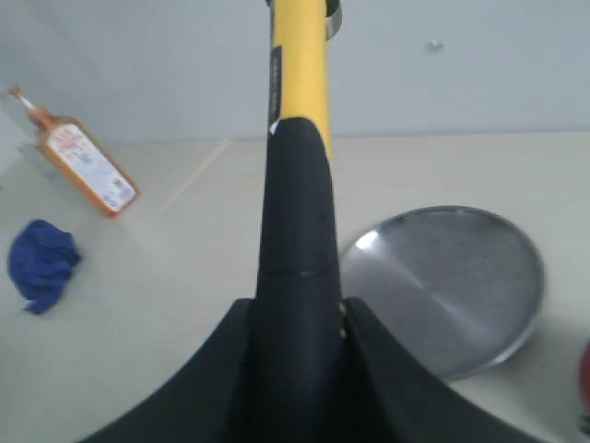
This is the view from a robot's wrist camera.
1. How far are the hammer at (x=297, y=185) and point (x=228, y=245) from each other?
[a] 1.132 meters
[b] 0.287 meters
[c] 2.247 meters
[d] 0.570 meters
d
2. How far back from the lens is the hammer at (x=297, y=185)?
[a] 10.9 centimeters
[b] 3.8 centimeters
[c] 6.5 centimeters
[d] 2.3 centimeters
a
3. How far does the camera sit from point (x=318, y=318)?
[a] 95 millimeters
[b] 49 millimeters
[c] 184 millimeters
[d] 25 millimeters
a
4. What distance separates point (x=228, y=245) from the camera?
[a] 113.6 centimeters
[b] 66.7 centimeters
b
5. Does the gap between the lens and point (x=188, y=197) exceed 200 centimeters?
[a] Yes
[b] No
b
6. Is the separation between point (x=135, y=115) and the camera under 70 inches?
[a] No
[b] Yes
b
